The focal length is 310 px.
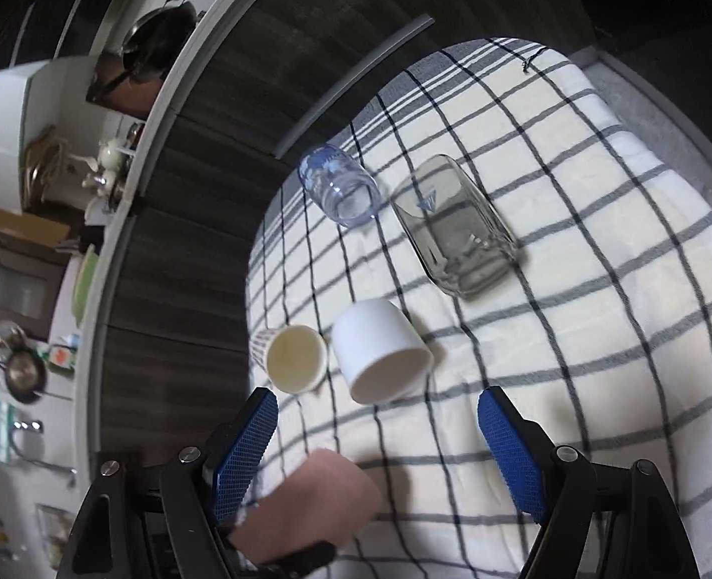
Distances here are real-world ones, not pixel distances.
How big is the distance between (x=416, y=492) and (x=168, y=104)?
2.992 ft

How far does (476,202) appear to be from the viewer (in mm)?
189

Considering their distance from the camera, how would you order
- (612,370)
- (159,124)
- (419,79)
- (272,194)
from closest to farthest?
1. (612,370)
2. (419,79)
3. (159,124)
4. (272,194)

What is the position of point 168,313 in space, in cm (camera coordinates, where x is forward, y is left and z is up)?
(79.7, 55.9, -6.0)

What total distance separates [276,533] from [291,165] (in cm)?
91.4

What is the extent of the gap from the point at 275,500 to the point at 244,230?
3.435ft

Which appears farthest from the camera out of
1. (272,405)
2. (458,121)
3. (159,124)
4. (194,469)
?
(159,124)

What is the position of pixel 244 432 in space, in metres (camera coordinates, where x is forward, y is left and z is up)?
(0.085, 0.036, -0.044)

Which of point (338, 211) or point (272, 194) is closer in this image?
point (338, 211)

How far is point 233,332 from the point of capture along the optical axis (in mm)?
934

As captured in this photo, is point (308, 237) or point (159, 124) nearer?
point (308, 237)

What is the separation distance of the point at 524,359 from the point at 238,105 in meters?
0.830

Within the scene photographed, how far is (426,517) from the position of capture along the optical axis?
19.5 centimetres

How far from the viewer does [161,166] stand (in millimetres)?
754

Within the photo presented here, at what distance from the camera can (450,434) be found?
0.207 m

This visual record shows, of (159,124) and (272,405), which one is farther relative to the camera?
(159,124)

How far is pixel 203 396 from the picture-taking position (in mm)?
762

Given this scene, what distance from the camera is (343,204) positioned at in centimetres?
33.0

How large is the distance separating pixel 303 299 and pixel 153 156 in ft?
2.446

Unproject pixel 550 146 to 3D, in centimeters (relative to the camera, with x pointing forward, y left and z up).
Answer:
(20.2, -16.0, 12.5)

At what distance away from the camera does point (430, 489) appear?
20.3cm

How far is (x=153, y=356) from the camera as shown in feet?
2.313

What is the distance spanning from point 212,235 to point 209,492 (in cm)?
111.7
